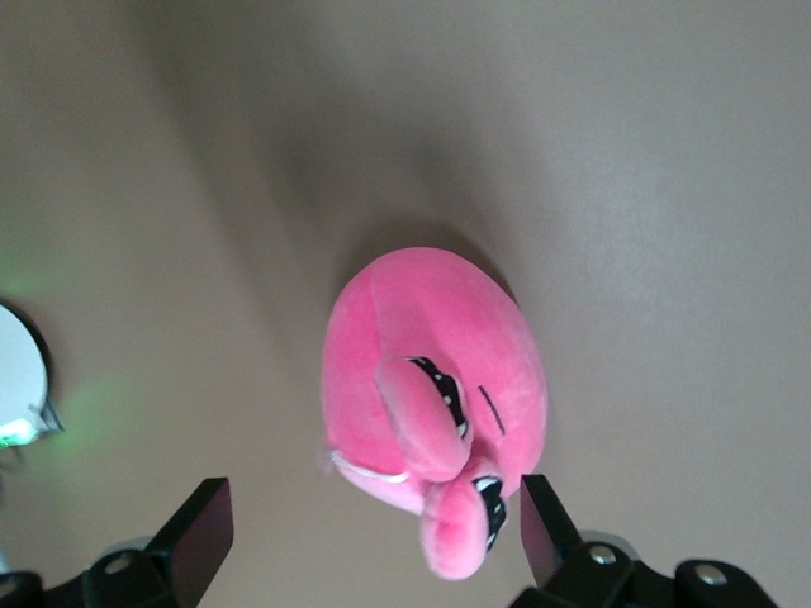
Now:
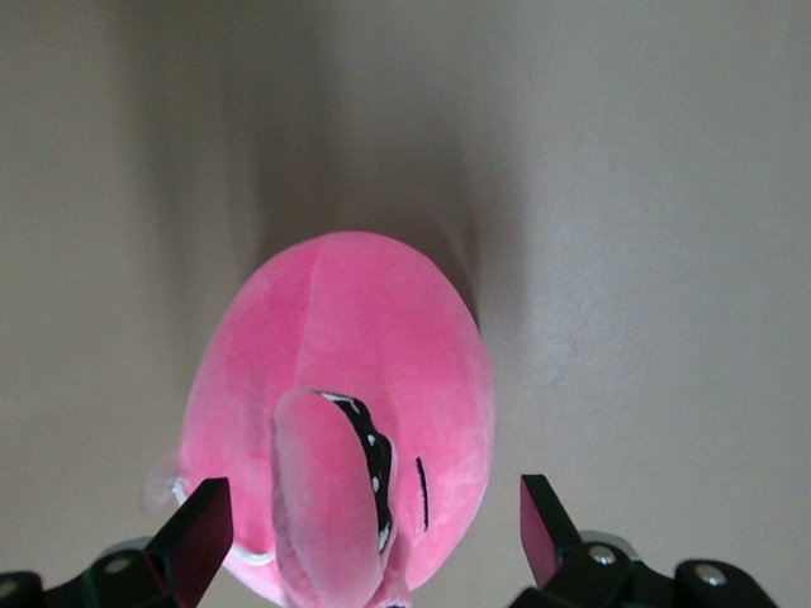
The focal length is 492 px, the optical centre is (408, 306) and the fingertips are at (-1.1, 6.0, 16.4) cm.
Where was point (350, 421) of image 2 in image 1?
[420, 368]
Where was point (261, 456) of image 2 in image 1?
[379, 414]
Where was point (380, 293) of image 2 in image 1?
[420, 287]
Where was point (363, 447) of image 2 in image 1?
[432, 380]
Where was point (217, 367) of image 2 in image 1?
[332, 372]
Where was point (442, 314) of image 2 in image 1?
[468, 287]
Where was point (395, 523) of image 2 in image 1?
[474, 427]
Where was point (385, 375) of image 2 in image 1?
[439, 338]
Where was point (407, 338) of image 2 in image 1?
[447, 311]
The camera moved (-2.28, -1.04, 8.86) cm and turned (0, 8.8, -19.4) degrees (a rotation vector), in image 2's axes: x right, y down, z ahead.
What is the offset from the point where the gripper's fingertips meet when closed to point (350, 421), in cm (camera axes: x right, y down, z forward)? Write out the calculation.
In image 1: (420, 368)
Lens distortion: small
With the camera's turn undone = (420, 368) rotated by (0, -8.8, 19.4) degrees = (324, 356)
Shift in y = 356 - 421 = -65 px
Pixels from centre = 356 - 306 = 50 px
Depth = (focal length * move down - pixels from centre * move ahead) / shift = (492 * (-1.04) - 50 * 8.86) / (-65) = (-511.68 - 443) / (-65) = -954.68 / (-65) = 14.7 cm
Right of the camera = (x - centre x) * depth / focal length = (350 - 408) * 14.7 / 492 = -1.7 cm
Down from the camera = (y - centre y) * depth / focal length = (421 - 306) * 14.7 / 492 = 3.4 cm
Offset = (right, down, depth) - fingertips = (-1.7, 3.4, 14.7) - (-1.1, 6.0, 16.4) = (-0.6, -2.6, -1.7) cm
Is that point where the fingertips would close? no
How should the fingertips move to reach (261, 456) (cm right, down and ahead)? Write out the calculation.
In image 1: (379, 414)
Lens distortion: small
With the camera's turn undone = (379, 414) rotated by (0, -8.8, 19.4) degrees = (268, 388)
Shift in y = 388 - 456 = -68 px
Pixels from centre = 388 - 306 = 82 px
Depth = (focal length * move down - pixels from centre * move ahead) / shift = (492 * (-1.04) - 82 * 8.86) / (-68) = (-511.68 - 726.52) / (-68) = -1238.2 / (-68) = 18.2 cm
Right of the camera = (x - centre x) * depth / focal length = (261 - 408) * 18.2 / 492 = -5.4 cm
Down from the camera = (y - centre y) * depth / focal length = (456 - 306) * 18.2 / 492 = 5.5 cm
Offset = (right, down, depth) - fingertips = (-5.4, 5.5, 18.2) - (-1.1, 6.0, 16.4) = (-4.3, -0.5, 1.8) cm
Is that point where the fingertips would close? no
